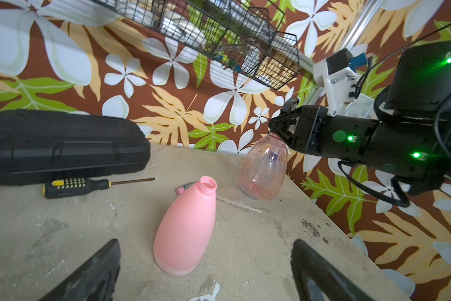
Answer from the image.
**Could you estimate how far the black case at 37,146 is from the fingertips of the gripper?**
About 31.6 cm

**Left or right: which way must the jaws travel to line up with the opaque pink cone-shaped bottle at 184,232?**
Left

**How far does the hand have to reach forward to get level with the opaque pink cone-shaped bottle at 184,232?**
About 10.0 cm

